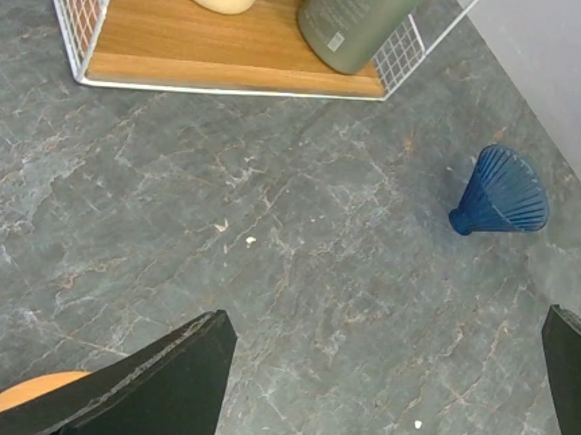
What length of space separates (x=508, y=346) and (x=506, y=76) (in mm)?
405

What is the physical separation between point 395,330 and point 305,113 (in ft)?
0.72

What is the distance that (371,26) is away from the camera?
0.54 m

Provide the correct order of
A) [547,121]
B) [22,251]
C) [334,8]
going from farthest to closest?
[547,121]
[334,8]
[22,251]

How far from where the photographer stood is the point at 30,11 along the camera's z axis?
47.7 centimetres

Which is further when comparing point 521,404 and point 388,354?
point 521,404

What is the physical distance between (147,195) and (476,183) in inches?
11.25

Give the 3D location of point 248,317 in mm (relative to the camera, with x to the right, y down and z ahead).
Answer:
(-29, 74, 441)

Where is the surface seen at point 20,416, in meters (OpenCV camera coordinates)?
(-0.037, 0.028, 0.088)

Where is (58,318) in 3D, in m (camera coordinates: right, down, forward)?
(-0.140, 0.063, 0.385)

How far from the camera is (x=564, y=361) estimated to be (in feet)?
0.40

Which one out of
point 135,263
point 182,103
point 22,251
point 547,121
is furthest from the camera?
point 547,121

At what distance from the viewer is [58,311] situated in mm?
387

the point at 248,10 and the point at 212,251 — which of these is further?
the point at 248,10

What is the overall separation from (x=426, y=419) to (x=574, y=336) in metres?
0.39

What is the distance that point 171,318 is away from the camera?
0.42 m

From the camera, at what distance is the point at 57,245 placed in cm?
40.6

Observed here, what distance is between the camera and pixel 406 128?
2.052 feet

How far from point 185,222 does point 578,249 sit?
493 millimetres

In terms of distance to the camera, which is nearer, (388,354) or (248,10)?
(388,354)

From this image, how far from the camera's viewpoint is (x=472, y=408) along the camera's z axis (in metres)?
0.49

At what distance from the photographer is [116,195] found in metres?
0.44

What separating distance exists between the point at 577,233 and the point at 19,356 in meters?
0.62
